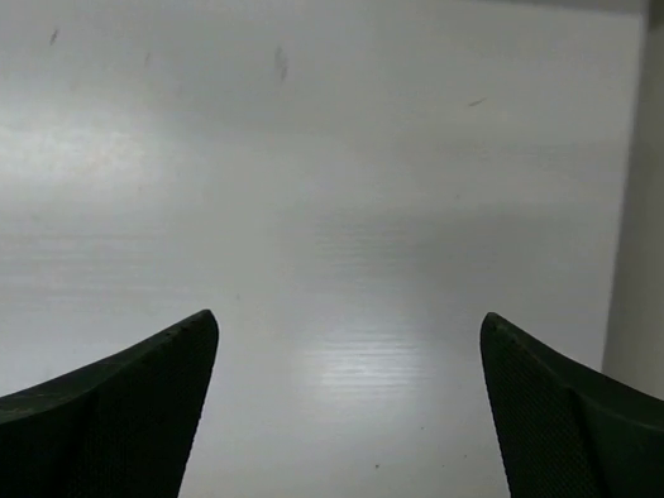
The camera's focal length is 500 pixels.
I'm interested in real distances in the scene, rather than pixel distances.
point <157, 492> to point <19, 38> straight line	26 cm
nearest pick (point <119, 119>, point <9, 435>)	point <9, 435>
measured distance point <224, 32> to point <119, 119>	8 cm
point <224, 32> distance to camera	28 cm
